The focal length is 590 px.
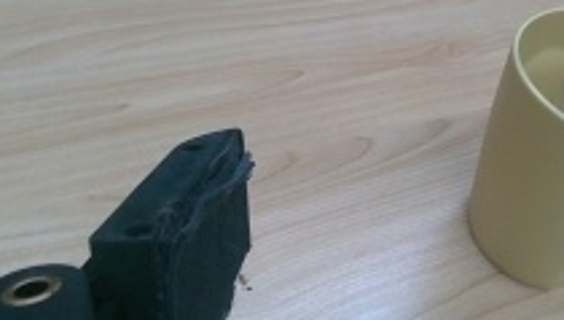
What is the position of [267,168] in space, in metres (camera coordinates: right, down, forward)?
(-0.006, 0.004, 0.299)

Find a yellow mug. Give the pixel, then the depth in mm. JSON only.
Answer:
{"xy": [554, 178], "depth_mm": 202}

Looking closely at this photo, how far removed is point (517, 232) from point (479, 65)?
155 mm

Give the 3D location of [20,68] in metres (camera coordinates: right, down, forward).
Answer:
(-0.141, -0.050, 0.341)

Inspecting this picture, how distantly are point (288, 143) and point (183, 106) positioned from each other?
0.202 ft

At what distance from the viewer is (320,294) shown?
0.253 meters

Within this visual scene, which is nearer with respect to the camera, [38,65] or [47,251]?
[47,251]

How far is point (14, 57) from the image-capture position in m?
0.347

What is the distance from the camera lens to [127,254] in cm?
7.1

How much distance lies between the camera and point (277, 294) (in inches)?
9.97

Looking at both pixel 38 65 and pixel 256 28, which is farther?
pixel 256 28

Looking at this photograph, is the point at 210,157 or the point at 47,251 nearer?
the point at 210,157

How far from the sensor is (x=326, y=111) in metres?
0.326

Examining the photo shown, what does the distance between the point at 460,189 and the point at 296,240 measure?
90 mm

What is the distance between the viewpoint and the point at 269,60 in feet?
1.159

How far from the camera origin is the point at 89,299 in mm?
68

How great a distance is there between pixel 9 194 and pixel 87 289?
23.7cm

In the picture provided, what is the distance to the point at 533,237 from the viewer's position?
0.753ft
